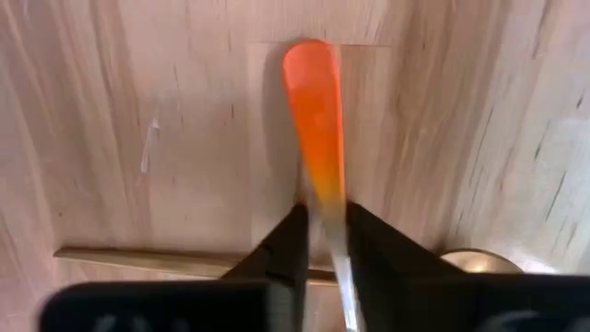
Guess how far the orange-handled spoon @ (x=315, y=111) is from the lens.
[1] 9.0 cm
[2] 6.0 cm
[1]
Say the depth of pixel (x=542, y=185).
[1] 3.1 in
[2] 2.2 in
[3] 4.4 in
[3]
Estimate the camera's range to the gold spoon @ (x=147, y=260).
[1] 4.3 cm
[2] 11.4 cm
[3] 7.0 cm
[2]
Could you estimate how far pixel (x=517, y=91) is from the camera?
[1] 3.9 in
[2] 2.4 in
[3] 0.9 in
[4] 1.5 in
[1]
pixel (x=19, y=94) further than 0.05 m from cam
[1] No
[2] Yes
[2]
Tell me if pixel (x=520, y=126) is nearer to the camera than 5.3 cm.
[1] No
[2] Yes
[1]
